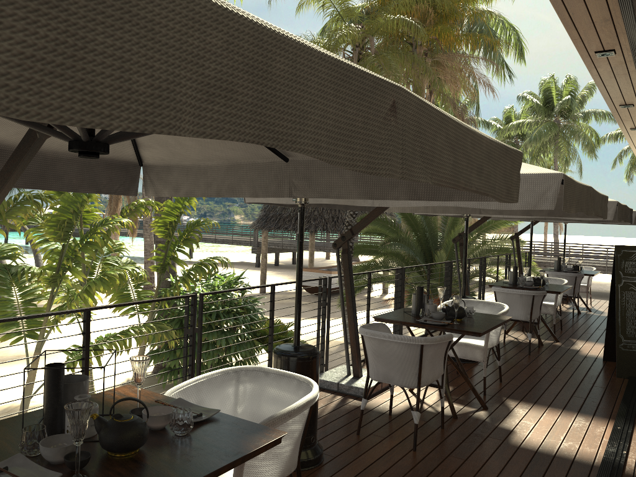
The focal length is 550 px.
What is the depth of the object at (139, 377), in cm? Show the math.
Endpoints: (132, 356), (139, 398)
Physical size ≈ 17.1 cm
Size in pixels = √((139 - 132)² + (398 - 356)²) = 43 px
Depth = focal length × physical size / size in pixels = 550 × 17.1 / 43 = 218.7 cm
